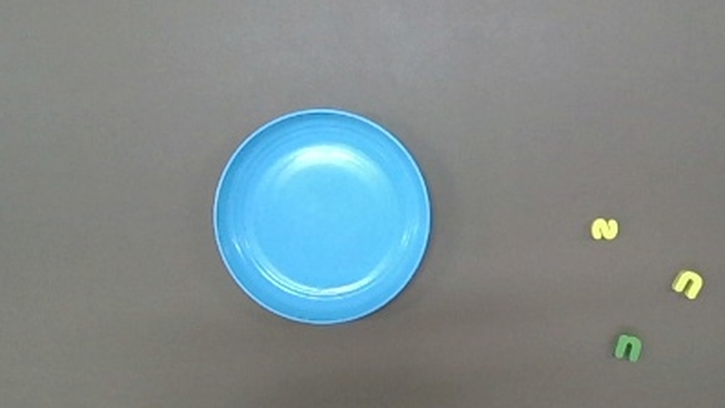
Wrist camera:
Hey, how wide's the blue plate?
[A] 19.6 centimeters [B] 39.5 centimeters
A
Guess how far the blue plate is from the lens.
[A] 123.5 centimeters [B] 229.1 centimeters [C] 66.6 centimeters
C
